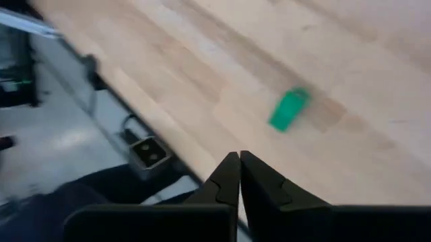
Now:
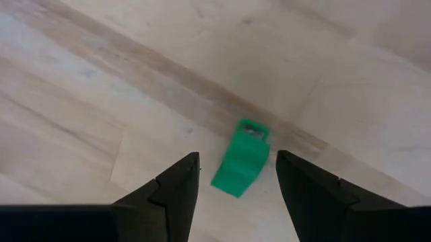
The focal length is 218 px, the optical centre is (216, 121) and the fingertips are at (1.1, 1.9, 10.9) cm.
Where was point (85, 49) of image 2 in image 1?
[216, 36]
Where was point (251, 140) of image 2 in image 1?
[295, 98]
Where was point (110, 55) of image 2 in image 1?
[226, 40]
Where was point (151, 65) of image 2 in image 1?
[246, 47]
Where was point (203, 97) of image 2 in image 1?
[273, 69]
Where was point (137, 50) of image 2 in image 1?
[241, 38]
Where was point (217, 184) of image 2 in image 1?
[272, 121]
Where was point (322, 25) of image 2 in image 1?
[351, 34]
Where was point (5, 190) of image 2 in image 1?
[153, 110]
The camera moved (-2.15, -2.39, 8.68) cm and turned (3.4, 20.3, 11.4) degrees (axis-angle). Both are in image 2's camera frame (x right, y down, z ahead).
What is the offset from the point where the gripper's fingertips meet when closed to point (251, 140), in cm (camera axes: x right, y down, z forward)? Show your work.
Same point in image 1: (295, 98)
Lens distortion: small
With the camera's turn undone = (295, 98) rotated by (-3.4, -20.3, -11.4) degrees = (210, 105)
Shift in x = 210 - 251 = -41 px
Pixels from centre = 210 - 216 = -6 px
Depth = (focal length * move right - pixels from centre * move ahead) / shift = (218 * (-2.15) - (-6) * 8.68) / (-41) = (-468.7 - (-52.08)) / (-41) = -416.62 / (-41) = 10.2 cm
Right of the camera = (x - centre x) * depth / focal length = (251 - 216) * 10.2 / 218 = 1.6 cm
Down from the camera = (y - centre y) * depth / focal length = (140 - 121) * 10.2 / 218 = 0.9 cm
From the fingertips = (right, down, depth) - fingertips = (1.6, 0.9, 10.2) - (1.1, 1.9, 10.9) = (0.5, -1.0, -0.7) cm
Between the fingers? maybe
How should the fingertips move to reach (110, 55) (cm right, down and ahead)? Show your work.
Same point in image 1: (226, 40)
Lens distortion: small
With the camera's turn undone = (226, 40) rotated by (-3.4, -20.3, -11.4) degrees = (132, 58)
Shift in x = 132 - 110 = 22 px
Pixels from centre = 132 - 216 = -84 px
Depth = (focal length * move right - pixels from centre * move ahead) / shift = (218 * (-2.15) - (-84) * 8.68) / 22 = (-468.7 - (-729.12)) / 22 = 260.42 / 22 = 11.8 cm
Right of the camera = (x - centre x) * depth / focal length = (110 - 216) * 11.8 / 218 = -5.7 cm
Down from the camera = (y - centre y) * depth / focal length = (55 - 121) * 11.8 / 218 = -3.6 cm
From the fingertips = (right, down, depth) - fingertips = (-5.7, -3.6, 11.8) - (1.1, 1.9, 10.9) = (-6.8, -5.5, 0.9) cm
Between the fingers? no
